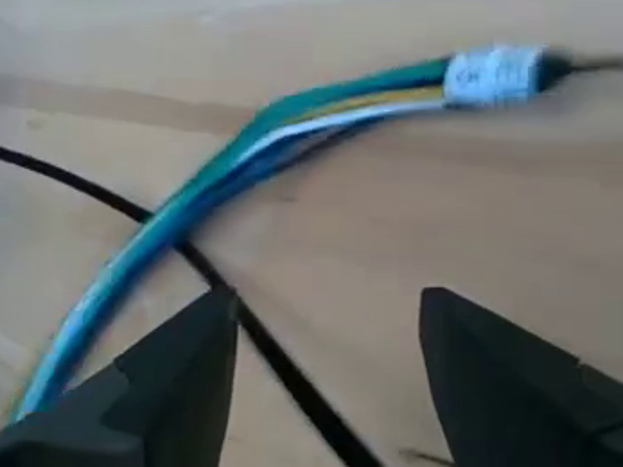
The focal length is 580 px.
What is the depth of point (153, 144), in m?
0.210
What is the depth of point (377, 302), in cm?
13.4
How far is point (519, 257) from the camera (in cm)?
11.8
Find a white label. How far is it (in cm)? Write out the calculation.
Position in the image: (489, 79)
Opposite edges: (446, 74), (534, 74)
Apparent size = 534 - 446 = 88 px
Real size ~ 1.9 cm
Distance from the camera = focal length * real size / apparent size = 580 * 1.9 / 88 = 12.5 cm
